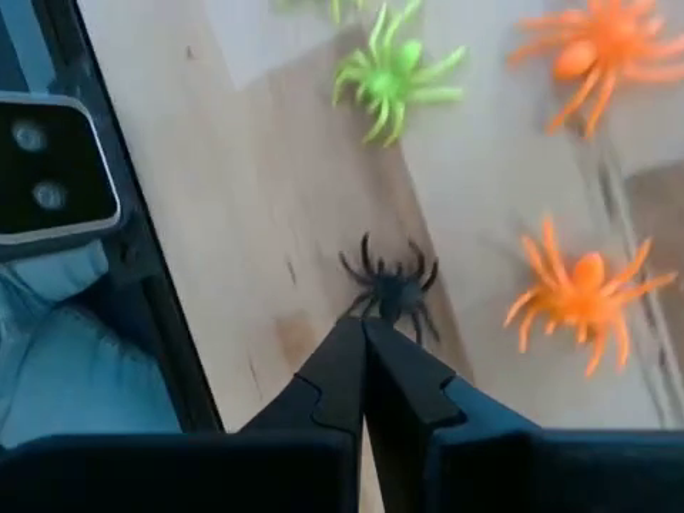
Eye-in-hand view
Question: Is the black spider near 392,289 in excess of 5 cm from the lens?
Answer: Yes.

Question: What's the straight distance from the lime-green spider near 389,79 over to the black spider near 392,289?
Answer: 5.4 cm.

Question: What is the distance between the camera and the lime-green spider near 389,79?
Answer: 11.4 cm.

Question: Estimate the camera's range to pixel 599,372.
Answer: 10.9 cm.

